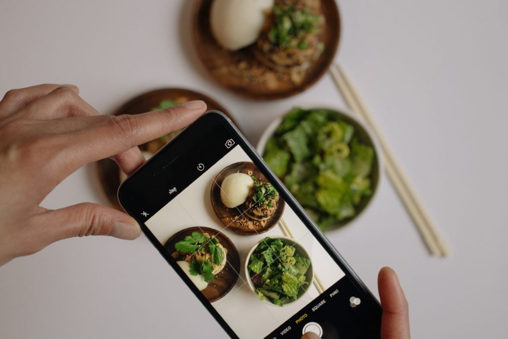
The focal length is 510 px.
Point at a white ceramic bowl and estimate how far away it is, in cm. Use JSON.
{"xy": [361, 138], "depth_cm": 49.9}
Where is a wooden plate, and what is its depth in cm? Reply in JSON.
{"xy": [139, 108], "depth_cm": 48.7}
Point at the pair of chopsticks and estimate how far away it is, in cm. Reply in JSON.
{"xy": [392, 168], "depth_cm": 52.9}
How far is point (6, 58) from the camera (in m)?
0.515
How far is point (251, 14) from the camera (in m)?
0.493
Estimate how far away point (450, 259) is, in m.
0.547
